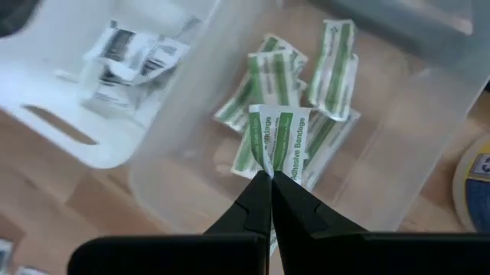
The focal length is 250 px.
What does the green-and-white strip packet at pixel (331, 91) measure across? [inches]
Approximately 1.2 inches.
What depth would a depth sensor at the camera report for the green-and-white strip packet at pixel (331, 91)? [inches]
Approximately 7.5 inches.
What is the Euclidean distance between the green-and-white bandage packet at pixel (329, 132) and the green-and-white strip packet at pixel (331, 91)? [inches]
Approximately 1.2 inches.
